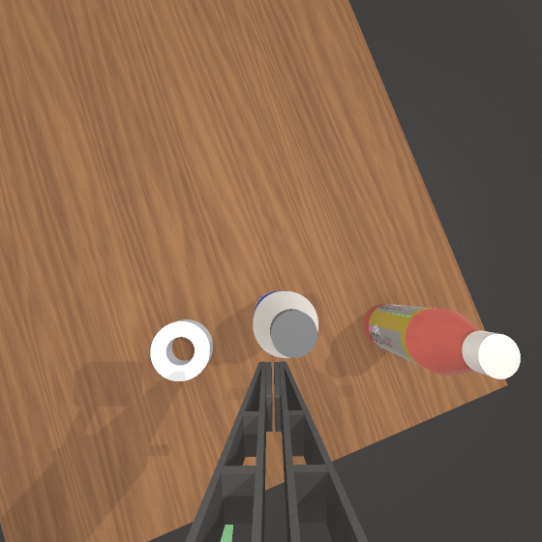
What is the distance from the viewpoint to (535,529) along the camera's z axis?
113.7cm

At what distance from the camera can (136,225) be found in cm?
30.4

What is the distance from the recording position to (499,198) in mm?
1270

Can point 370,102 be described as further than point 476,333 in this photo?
Yes

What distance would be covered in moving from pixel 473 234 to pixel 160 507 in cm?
159.2

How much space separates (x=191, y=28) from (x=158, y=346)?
42.4 centimetres

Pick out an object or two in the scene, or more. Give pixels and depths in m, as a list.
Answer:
- bottle (286, 325): 0.154 m

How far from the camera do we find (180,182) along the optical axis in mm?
311

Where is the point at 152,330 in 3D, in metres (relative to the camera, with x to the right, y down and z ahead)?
(-0.145, 0.073, 0.294)

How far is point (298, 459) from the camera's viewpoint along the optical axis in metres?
0.29

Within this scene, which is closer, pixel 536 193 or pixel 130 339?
pixel 130 339

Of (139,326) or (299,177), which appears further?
(299,177)

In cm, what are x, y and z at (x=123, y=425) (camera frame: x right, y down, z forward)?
(-17.4, 18.2, 28.3)

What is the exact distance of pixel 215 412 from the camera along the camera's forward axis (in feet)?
0.95

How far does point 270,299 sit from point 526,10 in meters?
2.42

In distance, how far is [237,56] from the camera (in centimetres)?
33.1

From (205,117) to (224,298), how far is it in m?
0.24

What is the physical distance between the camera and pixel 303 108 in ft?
1.08
